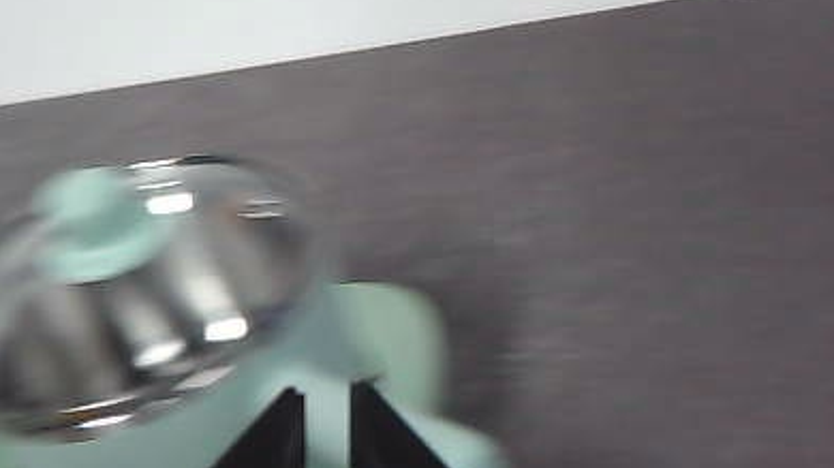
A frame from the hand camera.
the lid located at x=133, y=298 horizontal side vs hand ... left
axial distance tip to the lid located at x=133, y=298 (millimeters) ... 232
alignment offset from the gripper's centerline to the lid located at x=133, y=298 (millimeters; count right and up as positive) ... (-75, -105)
